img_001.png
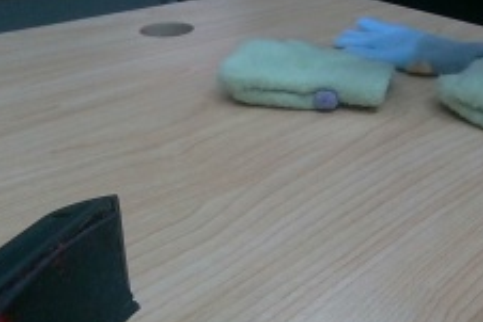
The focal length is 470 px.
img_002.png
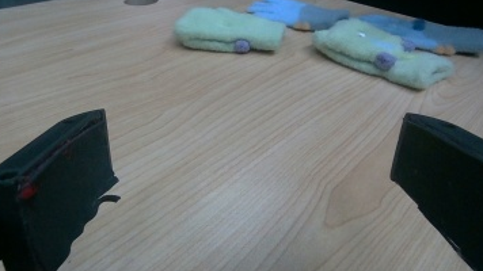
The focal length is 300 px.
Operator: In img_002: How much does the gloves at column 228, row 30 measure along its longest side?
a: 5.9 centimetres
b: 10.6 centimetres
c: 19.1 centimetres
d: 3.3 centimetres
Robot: b
